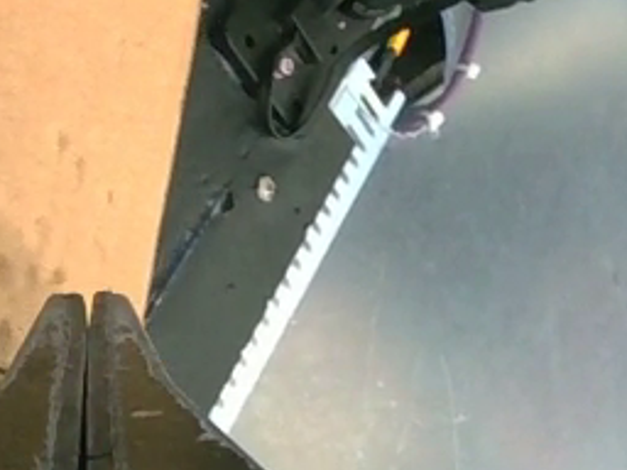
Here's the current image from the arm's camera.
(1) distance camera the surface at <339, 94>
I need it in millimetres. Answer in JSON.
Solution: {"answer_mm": 514}
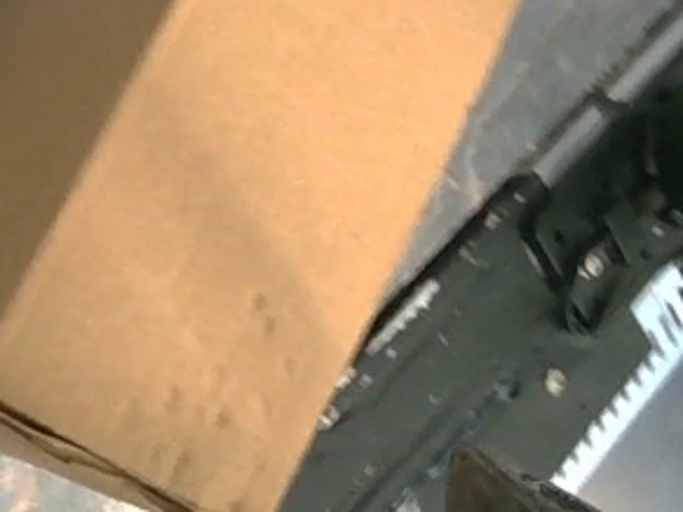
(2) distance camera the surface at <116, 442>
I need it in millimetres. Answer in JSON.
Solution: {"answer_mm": 160}
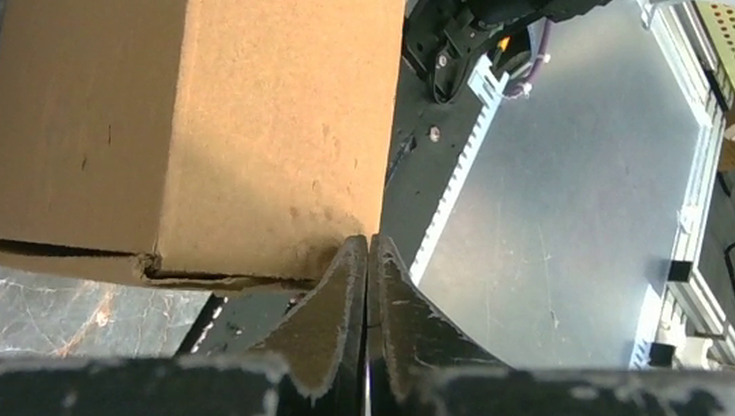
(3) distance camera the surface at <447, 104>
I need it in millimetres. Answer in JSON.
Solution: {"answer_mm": 451}
